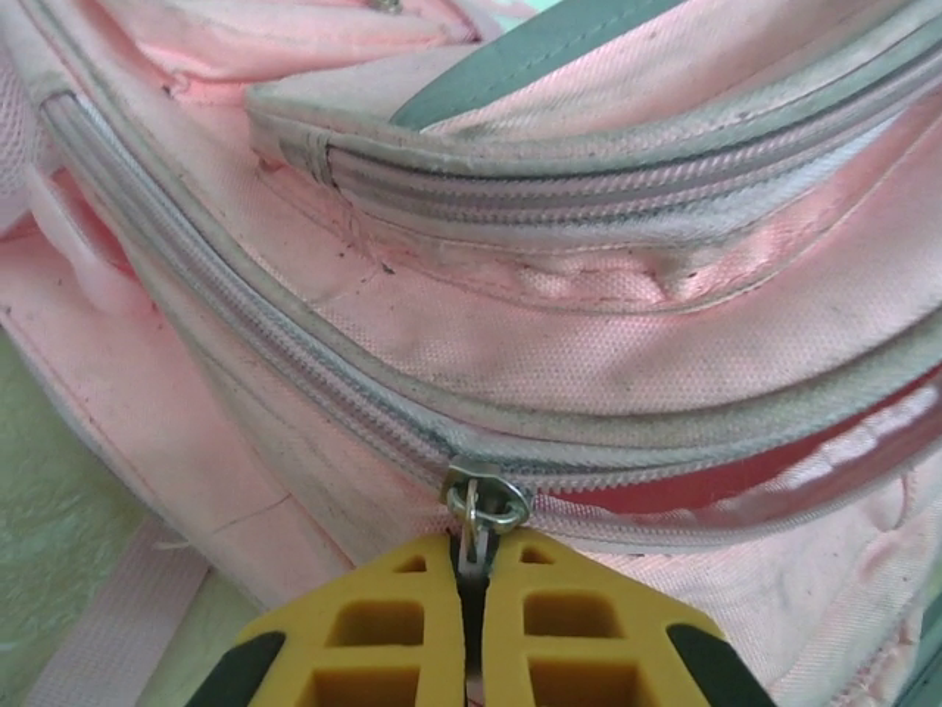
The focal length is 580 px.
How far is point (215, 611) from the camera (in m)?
0.180
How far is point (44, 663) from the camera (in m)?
0.159
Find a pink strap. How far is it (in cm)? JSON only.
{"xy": [103, 666], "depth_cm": 16.2}
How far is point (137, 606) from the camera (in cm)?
17.2
